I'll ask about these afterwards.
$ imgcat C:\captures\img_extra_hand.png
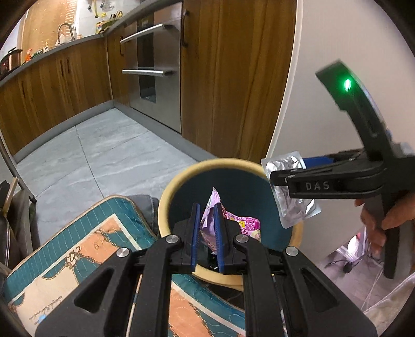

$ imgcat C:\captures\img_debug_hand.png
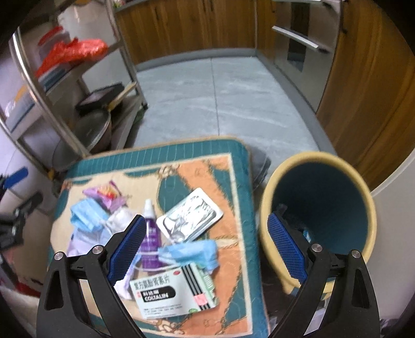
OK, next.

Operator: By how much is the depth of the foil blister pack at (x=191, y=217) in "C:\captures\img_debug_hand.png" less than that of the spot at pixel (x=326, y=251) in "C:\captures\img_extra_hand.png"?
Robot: 5.9 centimetres
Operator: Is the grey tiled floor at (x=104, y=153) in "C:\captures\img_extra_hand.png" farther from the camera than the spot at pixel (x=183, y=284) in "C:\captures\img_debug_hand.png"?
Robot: yes
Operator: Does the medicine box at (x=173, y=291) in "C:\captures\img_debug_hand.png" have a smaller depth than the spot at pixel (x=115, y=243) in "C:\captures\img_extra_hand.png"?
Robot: yes
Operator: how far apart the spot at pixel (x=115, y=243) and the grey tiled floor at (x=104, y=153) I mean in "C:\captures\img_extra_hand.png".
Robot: 74.6 centimetres
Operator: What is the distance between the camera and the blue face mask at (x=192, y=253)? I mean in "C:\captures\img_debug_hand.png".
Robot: 19.8 centimetres
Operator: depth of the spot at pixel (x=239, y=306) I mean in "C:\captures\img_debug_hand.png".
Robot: 17.2 centimetres
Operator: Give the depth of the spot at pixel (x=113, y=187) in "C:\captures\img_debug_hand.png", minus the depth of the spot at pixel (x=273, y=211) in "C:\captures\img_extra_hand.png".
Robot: -5.8 centimetres
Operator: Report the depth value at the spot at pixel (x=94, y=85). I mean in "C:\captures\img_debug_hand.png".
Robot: 74.4 centimetres
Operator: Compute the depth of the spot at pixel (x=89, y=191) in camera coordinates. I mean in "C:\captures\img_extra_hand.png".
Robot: 57.8 centimetres
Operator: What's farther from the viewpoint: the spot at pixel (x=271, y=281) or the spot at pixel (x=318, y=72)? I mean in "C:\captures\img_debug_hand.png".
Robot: the spot at pixel (x=318, y=72)
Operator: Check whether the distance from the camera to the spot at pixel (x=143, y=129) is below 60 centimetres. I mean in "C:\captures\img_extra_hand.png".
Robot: no
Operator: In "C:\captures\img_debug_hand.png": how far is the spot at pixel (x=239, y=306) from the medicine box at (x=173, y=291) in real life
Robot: 10.0 centimetres
